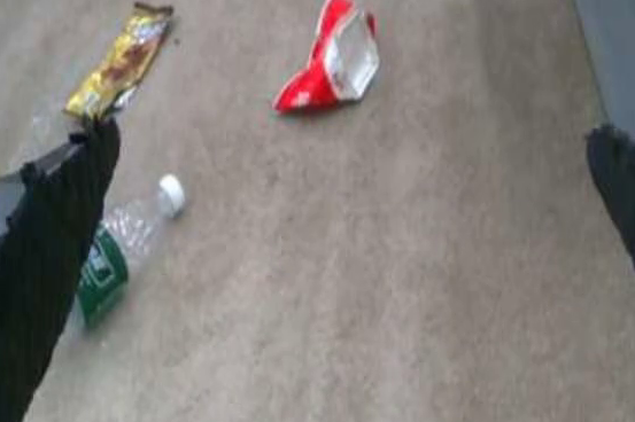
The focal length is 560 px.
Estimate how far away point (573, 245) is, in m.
0.533
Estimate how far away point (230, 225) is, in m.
0.623
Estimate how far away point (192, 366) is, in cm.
52.6
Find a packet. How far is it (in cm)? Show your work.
Pixel: (332, 57)
Endpoints: (310, 54), (370, 84)
Apparent size = √((370 − 310)² + (84 − 54)²) = 67 px
Real size ≈ 8.1 cm
Depth = focal length × real size / apparent size = 560 × 8.1 / 67 = 67.7 cm
